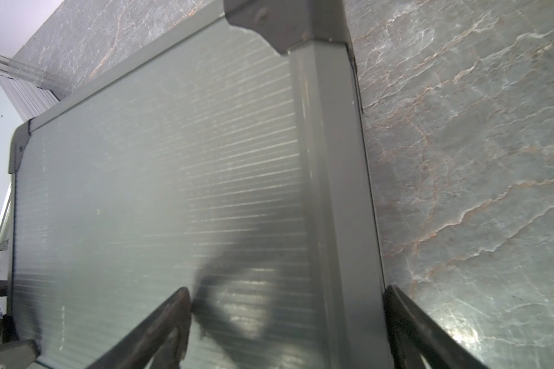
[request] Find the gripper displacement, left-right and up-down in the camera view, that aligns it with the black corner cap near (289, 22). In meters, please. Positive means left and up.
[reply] (-0.001, 0.102)
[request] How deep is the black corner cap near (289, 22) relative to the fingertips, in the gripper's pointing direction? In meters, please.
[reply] 0.030
